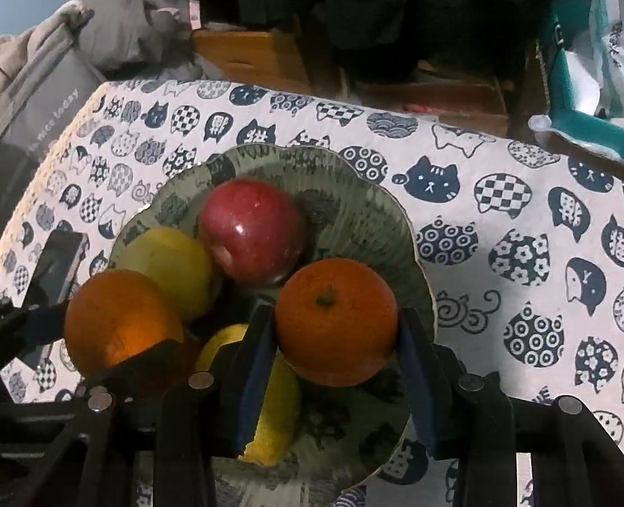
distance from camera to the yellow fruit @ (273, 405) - 0.16 m
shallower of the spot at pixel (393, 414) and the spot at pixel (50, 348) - The spot at pixel (393, 414)
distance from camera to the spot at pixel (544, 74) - 0.30 m
